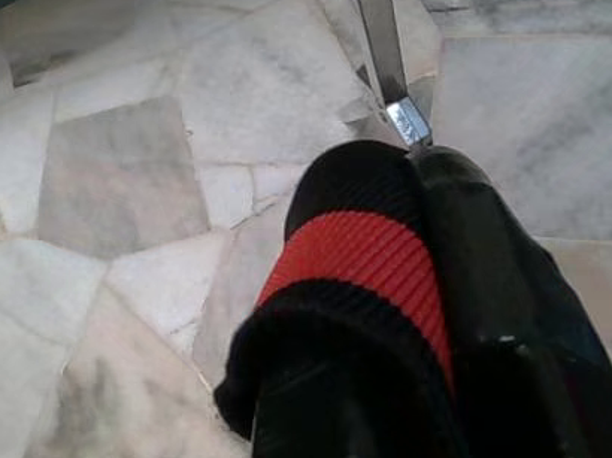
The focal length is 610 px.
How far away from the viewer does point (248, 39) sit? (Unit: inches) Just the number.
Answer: 37.7
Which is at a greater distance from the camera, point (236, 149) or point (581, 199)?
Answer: point (236, 149)
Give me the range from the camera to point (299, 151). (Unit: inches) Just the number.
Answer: 34.0
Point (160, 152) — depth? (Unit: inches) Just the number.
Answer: 36.8
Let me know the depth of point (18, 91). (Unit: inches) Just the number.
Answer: 42.0
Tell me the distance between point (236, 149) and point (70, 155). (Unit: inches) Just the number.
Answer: 11.5
